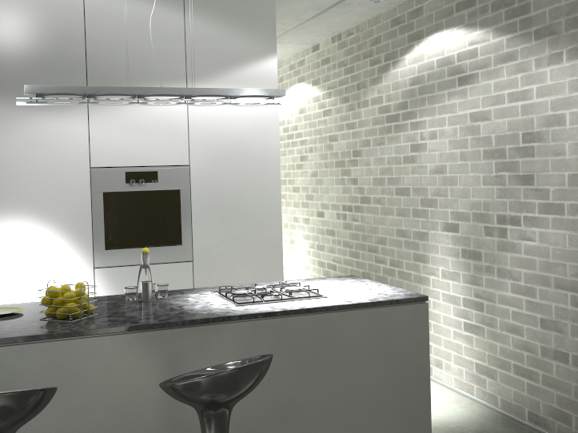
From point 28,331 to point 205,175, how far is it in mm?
2300

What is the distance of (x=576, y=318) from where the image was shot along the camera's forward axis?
13.4 feet

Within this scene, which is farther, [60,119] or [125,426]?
[60,119]

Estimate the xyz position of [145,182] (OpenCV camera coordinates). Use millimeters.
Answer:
(-1023, -242, 5020)

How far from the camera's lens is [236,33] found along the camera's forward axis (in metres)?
5.21

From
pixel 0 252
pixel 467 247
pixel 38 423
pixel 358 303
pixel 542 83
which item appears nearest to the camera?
pixel 38 423

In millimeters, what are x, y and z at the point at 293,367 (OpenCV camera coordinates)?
(23, 727, 3430)

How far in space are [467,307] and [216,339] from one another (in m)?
2.42

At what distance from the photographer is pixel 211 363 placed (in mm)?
3285

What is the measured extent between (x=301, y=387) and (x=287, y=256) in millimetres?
5081

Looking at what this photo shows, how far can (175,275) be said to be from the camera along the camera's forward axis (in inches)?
202

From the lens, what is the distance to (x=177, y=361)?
3229mm

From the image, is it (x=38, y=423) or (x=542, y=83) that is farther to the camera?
(x=542, y=83)

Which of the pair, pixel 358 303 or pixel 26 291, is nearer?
pixel 358 303

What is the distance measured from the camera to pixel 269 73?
17.5 ft

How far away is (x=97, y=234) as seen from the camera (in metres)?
4.92

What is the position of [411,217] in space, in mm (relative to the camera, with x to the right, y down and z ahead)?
(990, 8, 5755)

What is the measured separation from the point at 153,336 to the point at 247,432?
2.15 ft

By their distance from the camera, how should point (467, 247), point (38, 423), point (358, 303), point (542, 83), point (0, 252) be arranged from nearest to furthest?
point (38, 423), point (358, 303), point (542, 83), point (0, 252), point (467, 247)

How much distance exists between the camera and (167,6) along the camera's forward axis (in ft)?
16.5

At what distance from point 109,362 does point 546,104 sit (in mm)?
2877

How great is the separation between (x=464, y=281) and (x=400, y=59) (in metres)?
1.91

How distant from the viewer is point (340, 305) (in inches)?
138
